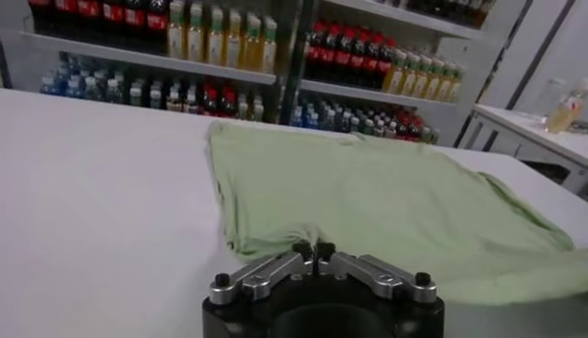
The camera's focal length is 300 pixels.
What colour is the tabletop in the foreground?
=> The tabletop is white.
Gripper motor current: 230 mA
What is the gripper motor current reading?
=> 230 mA
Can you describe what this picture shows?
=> A robot gripper is in front of a light green piece of fabric spread on a white table, with shelves of bottled drinks behind it.
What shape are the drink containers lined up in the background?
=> They are tall and rounded like cylinders, narrowing to a neck at the top.
distance camera the spot at (562, 53)
=> around 228.8cm
100cm: is the spot at (441, 211) farther than that from the camera?
=> no
What is the distance between the camera and the cloth at pixel (317, 207)?
=> around 43.2cm
